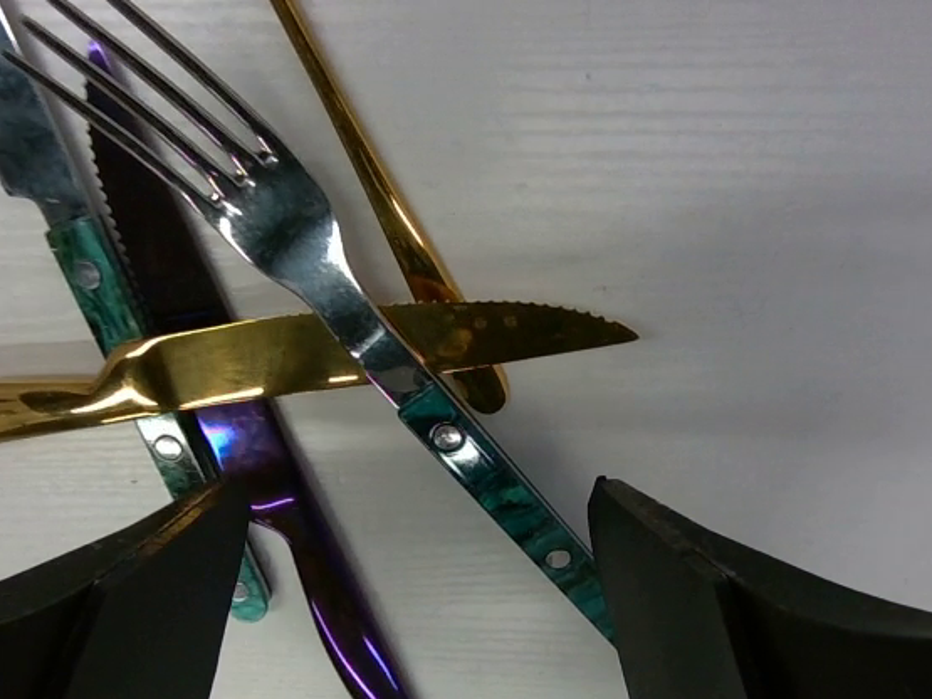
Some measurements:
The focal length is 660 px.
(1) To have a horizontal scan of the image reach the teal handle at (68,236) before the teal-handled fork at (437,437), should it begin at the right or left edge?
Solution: left
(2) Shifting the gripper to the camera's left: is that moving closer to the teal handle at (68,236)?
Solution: yes
